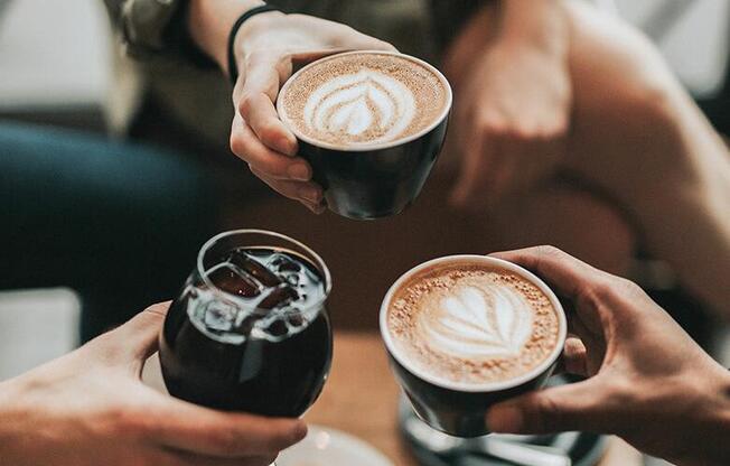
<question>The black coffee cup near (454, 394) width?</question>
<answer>9.3 centimetres</answer>
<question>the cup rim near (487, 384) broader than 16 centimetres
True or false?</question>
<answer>false</answer>
